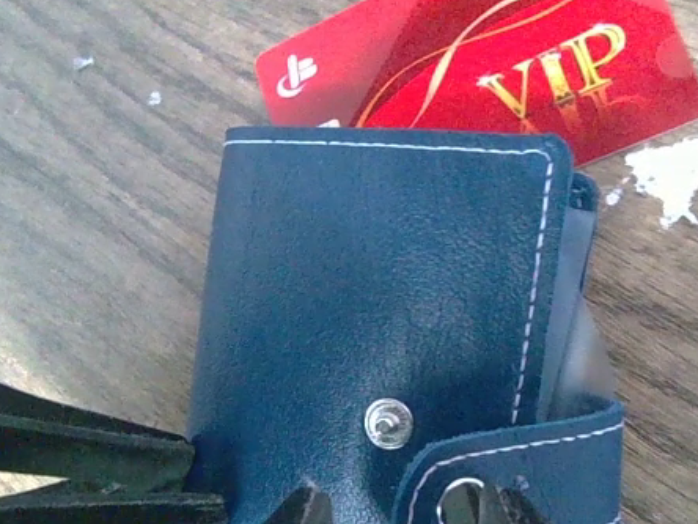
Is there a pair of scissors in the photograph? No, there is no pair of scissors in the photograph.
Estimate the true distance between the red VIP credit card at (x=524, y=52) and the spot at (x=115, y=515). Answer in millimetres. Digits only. 115
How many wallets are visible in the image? One wallet
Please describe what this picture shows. A dark blue wallet with pale stitching and a snap strap lies on a wood-grain surface beside a red card, with dark gripper parts visible at the edge.
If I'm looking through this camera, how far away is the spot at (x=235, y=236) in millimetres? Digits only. 125
